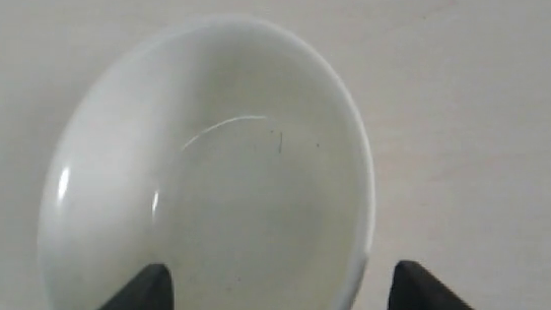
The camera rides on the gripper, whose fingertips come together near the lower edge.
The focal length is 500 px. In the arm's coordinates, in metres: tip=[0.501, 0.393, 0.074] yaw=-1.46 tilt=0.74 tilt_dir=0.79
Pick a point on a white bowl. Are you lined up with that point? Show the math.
White bowl: at (213, 160)
Going straight down, the gripper lands at: (367, 289)
Gap right in the picture: about -0.068 m
Gap up in the picture: about 0.052 m
Picture right, in the arm's axes = (cos(yaw), sin(yaw)) = (cos(-1.46), sin(-1.46)) = (0.111, -0.994)
Picture up, in the arm's axes = (-sin(yaw), cos(yaw)) = (0.994, 0.111)
Move = gap right * picture right + gap up * picture up = -0.068 * (0.111, -0.994) + 0.052 * (0.994, 0.111) = (0.044, 0.073) m
Target = tip + move = (0.501, 0.393) + (0.044, 0.073) = (0.545, 0.466) m
Length of the move = sqrt(0.044^2 + 0.073^2) = 0.085 m
Lined up (within 0.02 m)? 0.085 >= 0.02, so no
